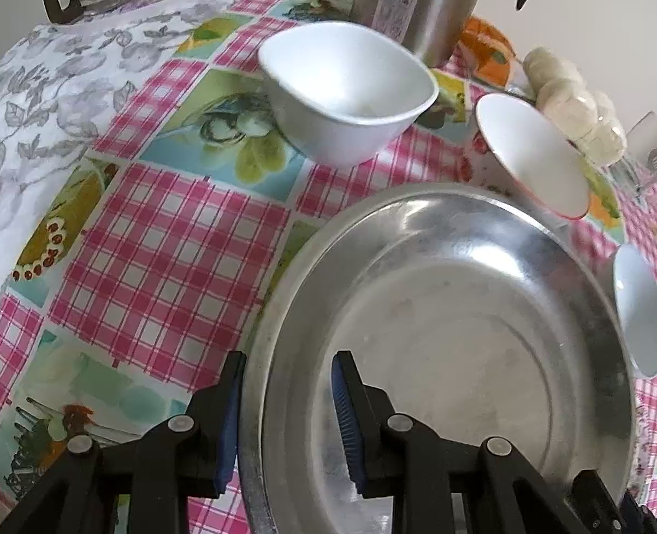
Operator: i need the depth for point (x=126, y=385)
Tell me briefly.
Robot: Around 0.150 m.
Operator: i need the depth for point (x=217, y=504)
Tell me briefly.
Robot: Around 0.134 m.
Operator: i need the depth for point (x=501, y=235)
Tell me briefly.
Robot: Around 0.176 m.
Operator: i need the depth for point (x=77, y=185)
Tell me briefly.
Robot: Around 0.187 m.
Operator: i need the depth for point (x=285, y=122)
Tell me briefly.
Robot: Around 0.206 m.
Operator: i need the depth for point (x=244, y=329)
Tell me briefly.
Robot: Around 0.176 m.
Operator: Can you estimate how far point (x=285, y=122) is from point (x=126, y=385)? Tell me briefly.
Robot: That's roughly 0.189 m.
